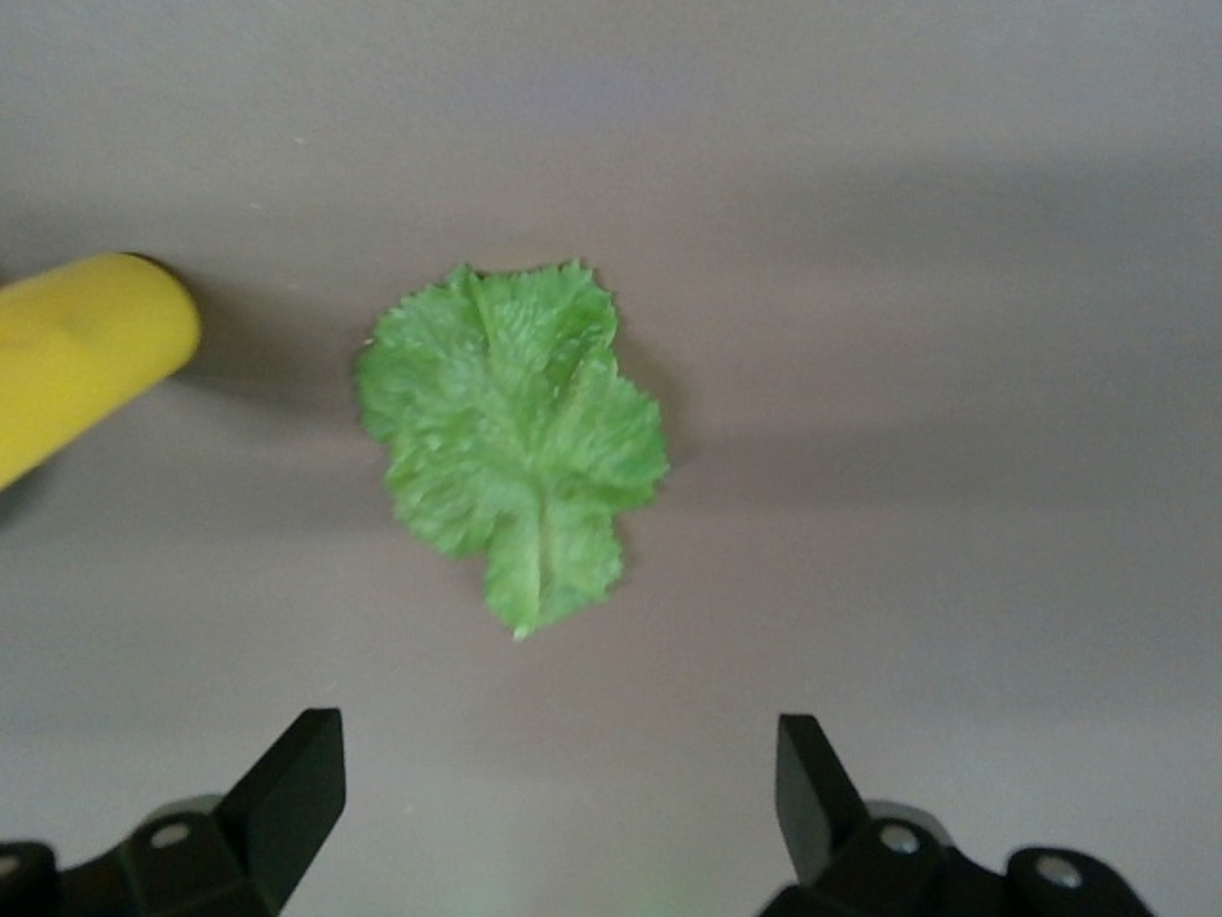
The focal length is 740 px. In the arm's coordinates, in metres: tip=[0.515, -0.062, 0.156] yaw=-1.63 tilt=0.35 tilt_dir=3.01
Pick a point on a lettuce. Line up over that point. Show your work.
Lettuce: at (512, 421)
Spot straight below the gripper: (591, 459)
Gap right in the image ≈ -0.030 m
Gap up in the image ≈ 0.015 m
Image right, in the arm's axes = (cos(yaw), sin(yaw)) = (cos(-1.63), sin(-1.63)) = (-0.059, -0.998)
Image up, in the arm's axes = (-sin(yaw), cos(yaw)) = (0.998, -0.059)
Move = gap right · image right + gap up · image up = -0.030 · (-0.059, -0.998) + 0.015 · (0.998, -0.059) = (0.017, 0.029) m
Target = tip + move = (0.515, -0.062) + (0.017, 0.029) = (0.532, -0.033) m
Distance to move = √(0.017² + 0.029²) = 0.034 m
Lined up before moving (within 0.02 m)? 0.034 ≥ 0.02, so no
